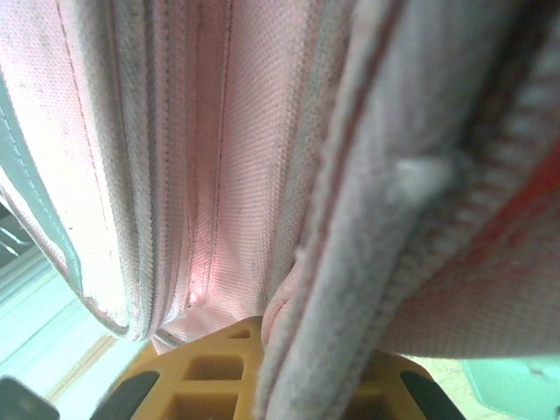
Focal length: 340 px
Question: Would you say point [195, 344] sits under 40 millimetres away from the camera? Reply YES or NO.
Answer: NO

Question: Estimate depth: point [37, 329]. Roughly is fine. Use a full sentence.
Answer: Point [37, 329] lies at roughly 664 millimetres from the camera.

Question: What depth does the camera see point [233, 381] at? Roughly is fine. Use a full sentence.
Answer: The estimated depth of point [233, 381] from the camera is 61 millimetres.

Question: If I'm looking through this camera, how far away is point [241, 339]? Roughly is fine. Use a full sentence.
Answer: Seen from the camera, point [241, 339] lies at a depth of 76 millimetres.

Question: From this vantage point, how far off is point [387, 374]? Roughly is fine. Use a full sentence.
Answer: The depth of point [387, 374] is 63 millimetres.

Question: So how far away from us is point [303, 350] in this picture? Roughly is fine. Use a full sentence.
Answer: In this image, the depth of point [303, 350] is roughly 55 millimetres.

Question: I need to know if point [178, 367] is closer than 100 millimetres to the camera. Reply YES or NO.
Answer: YES

